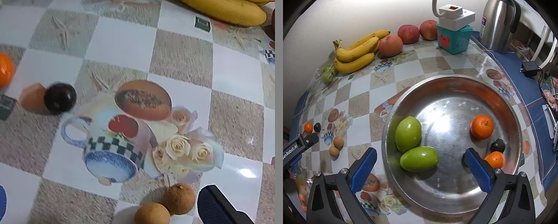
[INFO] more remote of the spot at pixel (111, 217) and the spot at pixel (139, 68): the spot at pixel (139, 68)
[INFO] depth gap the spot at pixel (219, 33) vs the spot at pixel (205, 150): 5.9 centimetres
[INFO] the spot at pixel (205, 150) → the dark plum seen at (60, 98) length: 13.4 centimetres
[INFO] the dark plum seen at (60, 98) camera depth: 18.3 centimetres
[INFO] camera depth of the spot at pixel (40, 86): 20.7 centimetres
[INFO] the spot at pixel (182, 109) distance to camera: 21.4 centimetres
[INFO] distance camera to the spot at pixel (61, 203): 16.8 centimetres
